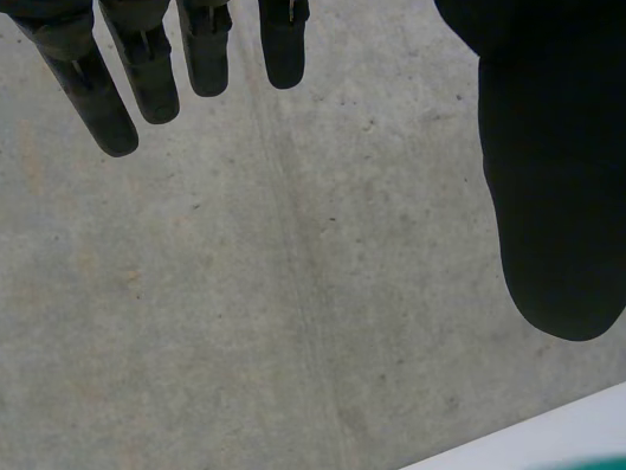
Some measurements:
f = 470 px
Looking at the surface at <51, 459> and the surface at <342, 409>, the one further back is the surface at <342, 409>.
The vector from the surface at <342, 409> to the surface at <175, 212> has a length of 0.41 meters.
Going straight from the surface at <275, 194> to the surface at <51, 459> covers 0.50 meters.
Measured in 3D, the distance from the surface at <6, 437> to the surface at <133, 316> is 0.23 meters.
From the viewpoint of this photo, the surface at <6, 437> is 0.60 meters away.
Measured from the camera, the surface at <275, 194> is 0.74 meters away.
